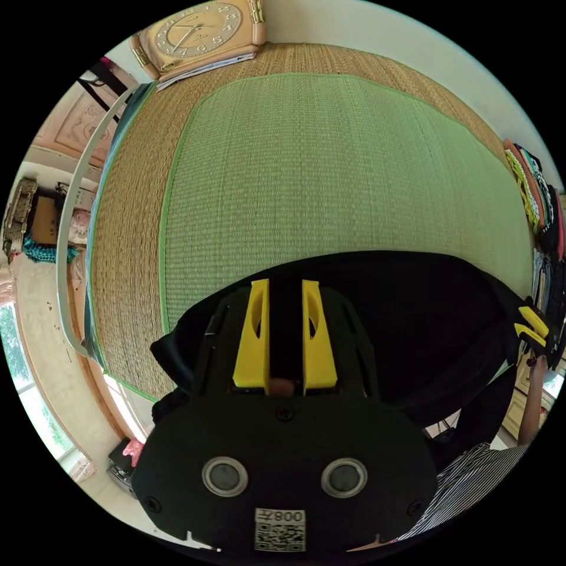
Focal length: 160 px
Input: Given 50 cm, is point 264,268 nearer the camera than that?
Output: Yes
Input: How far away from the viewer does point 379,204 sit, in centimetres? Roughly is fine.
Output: About 22 cm
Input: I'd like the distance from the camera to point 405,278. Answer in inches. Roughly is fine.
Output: About 9 in
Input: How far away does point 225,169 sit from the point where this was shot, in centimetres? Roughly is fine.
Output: About 24 cm
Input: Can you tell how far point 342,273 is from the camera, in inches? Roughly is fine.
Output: About 9 in
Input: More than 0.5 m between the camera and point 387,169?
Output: No
